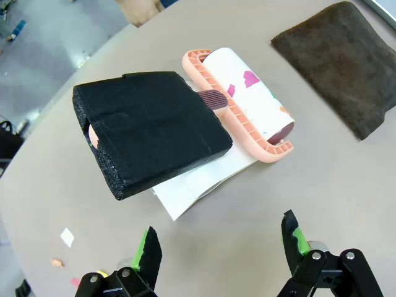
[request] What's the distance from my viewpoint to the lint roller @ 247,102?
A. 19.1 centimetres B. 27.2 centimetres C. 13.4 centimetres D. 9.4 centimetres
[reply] A
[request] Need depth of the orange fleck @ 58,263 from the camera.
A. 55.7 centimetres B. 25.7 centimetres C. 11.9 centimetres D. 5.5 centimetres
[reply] B
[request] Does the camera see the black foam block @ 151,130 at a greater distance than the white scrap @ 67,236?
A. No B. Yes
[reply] A
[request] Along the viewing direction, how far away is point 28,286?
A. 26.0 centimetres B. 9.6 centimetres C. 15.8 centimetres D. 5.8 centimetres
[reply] A
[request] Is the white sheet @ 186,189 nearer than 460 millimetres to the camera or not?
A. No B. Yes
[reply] B
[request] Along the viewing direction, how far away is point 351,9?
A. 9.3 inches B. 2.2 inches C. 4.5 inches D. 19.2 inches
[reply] A
